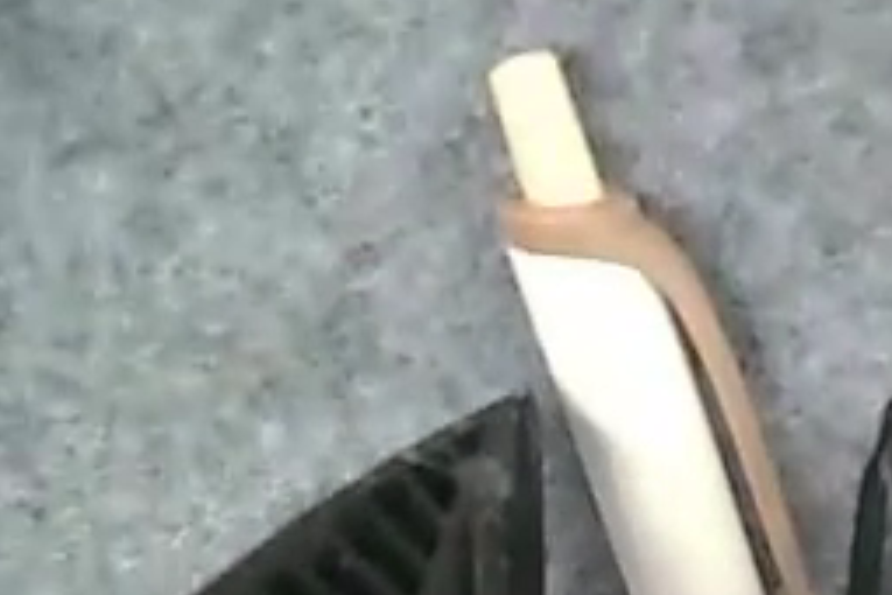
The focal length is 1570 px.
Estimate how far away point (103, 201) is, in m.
0.126
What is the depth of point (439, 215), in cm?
12.7
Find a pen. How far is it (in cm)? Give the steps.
Location: (606, 306)
Edge pixels: (606, 537), (777, 476)
Size in pixels = √((777 - 606)² + (537 - 476)²) = 182 px
Physical size ≈ 1.6 cm
Distance from the camera = focal length × physical size / size in pixels = 1570 × 1.6 / 182 = 13.8 cm
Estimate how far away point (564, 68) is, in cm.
12.4
